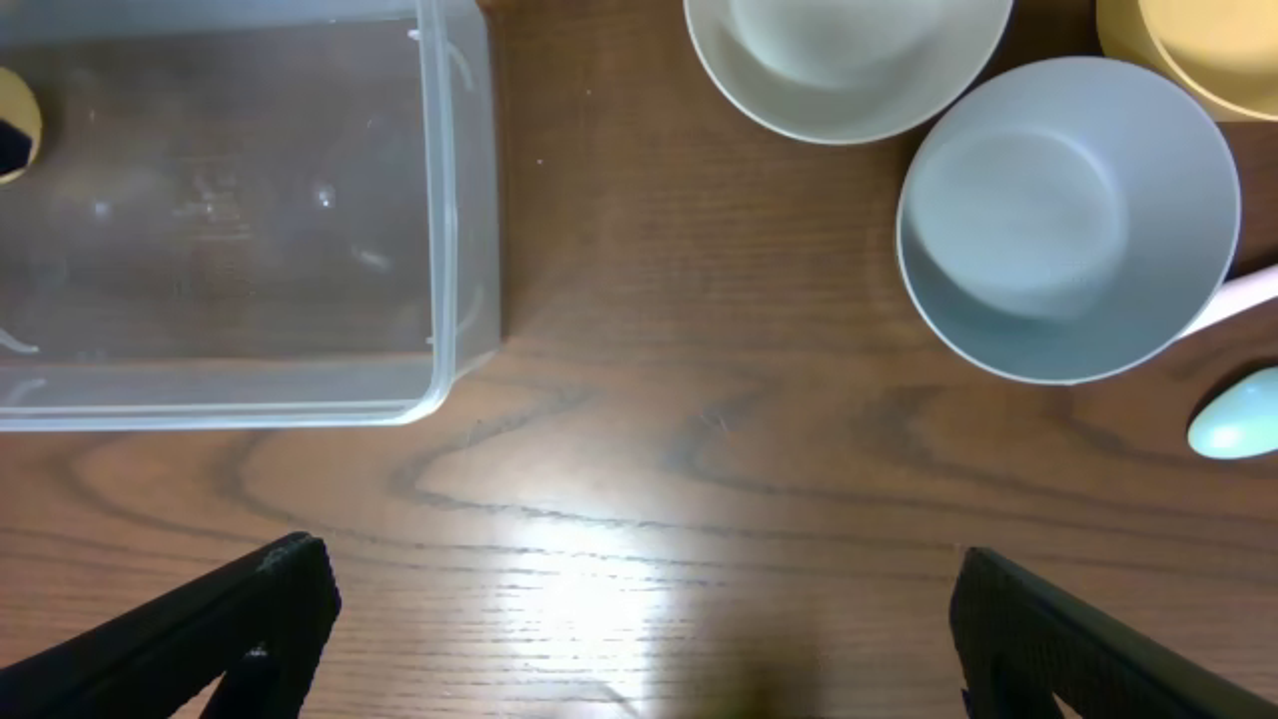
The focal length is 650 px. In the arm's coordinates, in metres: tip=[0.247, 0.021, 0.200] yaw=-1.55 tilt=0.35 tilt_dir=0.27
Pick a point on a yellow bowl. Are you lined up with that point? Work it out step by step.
Yellow bowl: at (1205, 40)
Spot straight below the gripper: (676, 392)
Offset right in the picture ≈ 0.216 m
Offset up in the picture ≈ 0.153 m
Picture right, in the arm's axes = (cos(yaw), sin(yaw)) = (cos(-1.55), sin(-1.55)) = (0.021, -1.000)
Picture up, in the arm's axes = (-sin(yaw), cos(yaw)) = (1.000, 0.021)
Move = offset right * picture right + offset up * picture up = 0.216 * (0.021, -1.000) + 0.153 * (1.000, 0.021) = (0.158, -0.213) m
Target = tip + move = (0.247, 0.021) + (0.158, -0.213) = (0.405, -0.192) m
Distance to move = sqrt(0.158^2 + (-0.213)^2) = 0.265 m
Lined up (within 0.02 m)? 0.265 >= 0.02, so no
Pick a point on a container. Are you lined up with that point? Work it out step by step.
Container: at (250, 208)
Spot straight below the gripper: (676, 392)
Offset right in the picture ≈ -0.208 m
Offset up in the picture ≈ 0.086 m
Picture right, in the arm's axes = (cos(yaw), sin(yaw)) = (cos(-1.55), sin(-1.55)) = (0.021, -1.000)
Picture up, in the arm's axes = (-sin(yaw), cos(yaw)) = (1.000, 0.021)
Move = offset right * picture right + offset up * picture up = -0.208 * (0.021, -1.000) + 0.086 * (1.000, 0.021) = (0.082, 0.210) m
Target = tip + move = (0.247, 0.021) + (0.082, 0.210) = (0.329, 0.231) m
Distance to move = sqrt(0.082^2 + 0.210^2) = 0.225 m
Lined up (within 0.02 m)? 0.225 >= 0.02, so no
